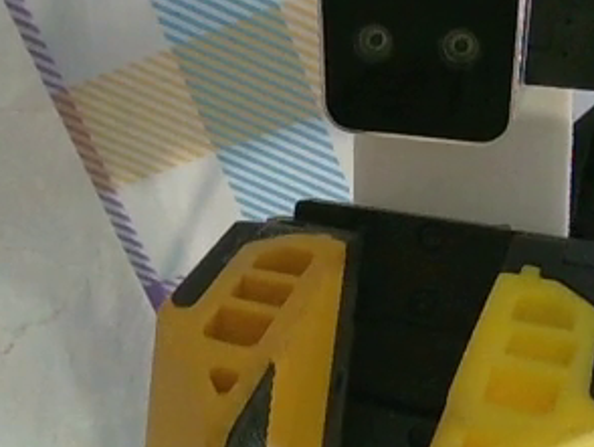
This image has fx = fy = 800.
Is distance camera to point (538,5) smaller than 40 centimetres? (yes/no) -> yes
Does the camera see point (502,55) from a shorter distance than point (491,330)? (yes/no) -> no
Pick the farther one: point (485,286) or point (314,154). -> point (314,154)
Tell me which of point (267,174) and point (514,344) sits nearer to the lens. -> point (514,344)
